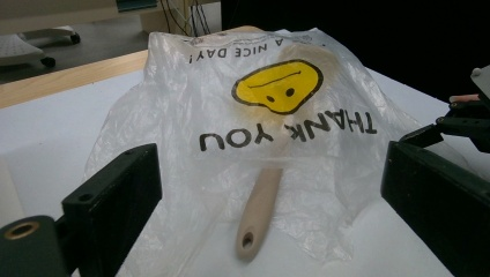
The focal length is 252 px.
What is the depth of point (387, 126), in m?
0.318
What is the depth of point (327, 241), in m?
0.206
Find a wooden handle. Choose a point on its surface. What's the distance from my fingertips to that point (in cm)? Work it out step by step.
Where the fingertips would meet: at (266, 155), depth ≈ 11.4 cm
Wooden handle: at (258, 212), depth ≈ 21.2 cm
Forward = object depth - fingertip depth = 21.2 - 11.4 = 9.8 cm
Right of the fingertips ≈ 0.1 cm
Down from the fingertips ≈ 5.5 cm
Straight-line distance = √(forward² + right² + down²) = √(9.8² + 0.1² + 5.5²) = 11.2 cm
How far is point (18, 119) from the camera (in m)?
0.273
